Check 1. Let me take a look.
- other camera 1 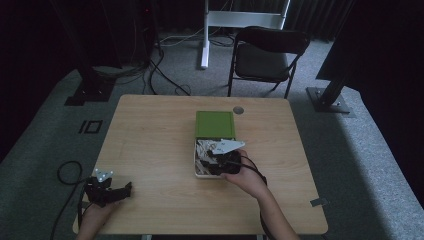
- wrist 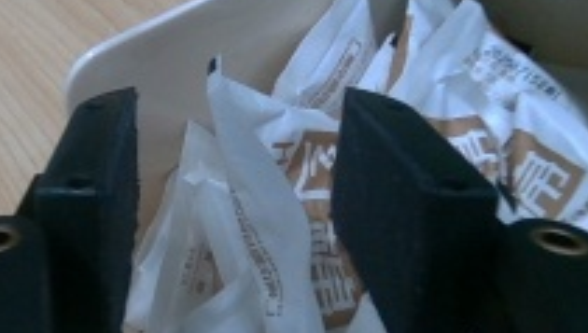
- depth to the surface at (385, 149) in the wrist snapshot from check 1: 0.08 m
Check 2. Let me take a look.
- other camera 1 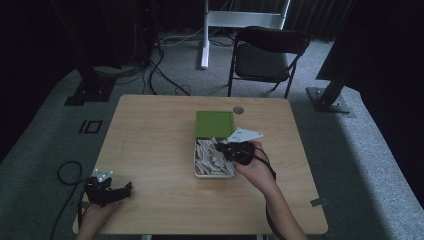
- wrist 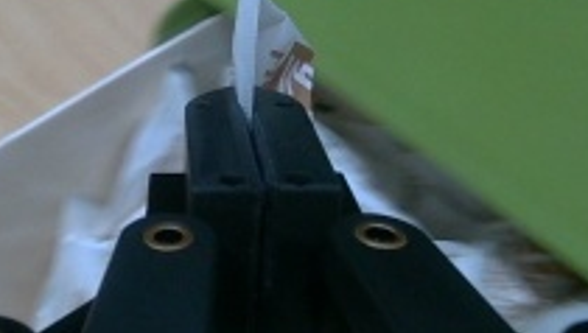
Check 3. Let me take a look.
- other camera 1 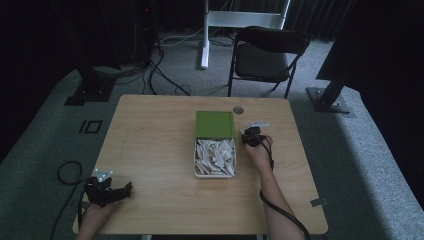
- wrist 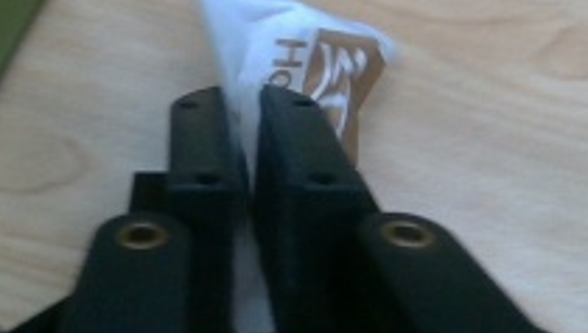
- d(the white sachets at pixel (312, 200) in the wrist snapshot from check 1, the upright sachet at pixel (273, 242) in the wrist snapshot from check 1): 0.01 m
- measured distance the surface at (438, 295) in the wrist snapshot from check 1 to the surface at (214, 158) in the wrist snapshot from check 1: 0.08 m
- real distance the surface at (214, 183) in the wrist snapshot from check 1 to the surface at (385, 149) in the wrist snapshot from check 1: 0.06 m
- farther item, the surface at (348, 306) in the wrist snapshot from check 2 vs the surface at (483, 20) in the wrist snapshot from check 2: the surface at (483, 20) in the wrist snapshot from check 2
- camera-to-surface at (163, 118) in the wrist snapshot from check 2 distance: 0.19 m
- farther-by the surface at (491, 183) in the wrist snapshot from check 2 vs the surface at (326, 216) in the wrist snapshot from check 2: 0.07 m
